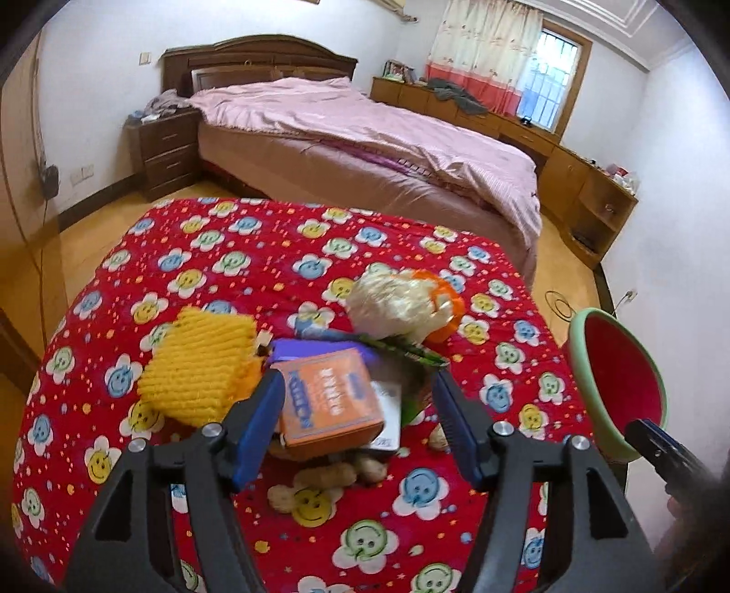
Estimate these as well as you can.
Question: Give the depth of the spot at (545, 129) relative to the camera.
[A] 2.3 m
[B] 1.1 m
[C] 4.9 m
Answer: [A]

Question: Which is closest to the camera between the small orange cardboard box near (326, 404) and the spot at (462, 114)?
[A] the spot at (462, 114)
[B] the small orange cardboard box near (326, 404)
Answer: [B]

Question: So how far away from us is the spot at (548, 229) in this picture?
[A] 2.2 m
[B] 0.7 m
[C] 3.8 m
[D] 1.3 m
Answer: [A]

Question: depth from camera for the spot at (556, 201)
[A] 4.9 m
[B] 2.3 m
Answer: [B]

